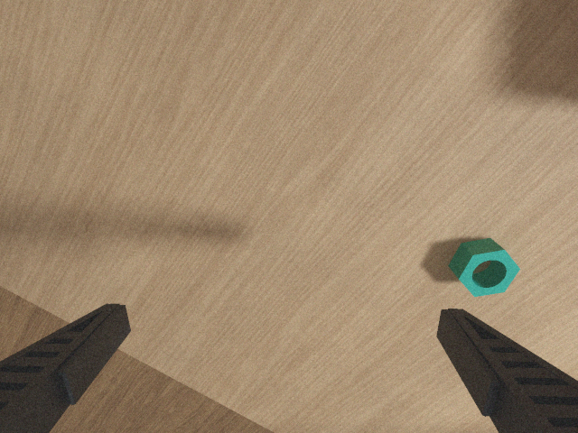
The actual distance between the nut at (489, 275) and pixel (536, 0) is close to 9.5 centimetres.
From where the picture was taken, the nut at (489, 275) is about 12.6 centimetres away.
Pixel (256, 64) lies at roughly 10.5 centimetres from the camera.
Of pixel (536, 0) and pixel (352, 429), the one with the larger depth is pixel (352, 429).
The distance between the lens and pixel (206, 143) is 11.6 centimetres.
Relative to the camera, pixel (233, 149) sits at a depth of 11.6 centimetres.
Pixel (352, 429) and pixel (233, 149) sit about 16.3 centimetres from each other.
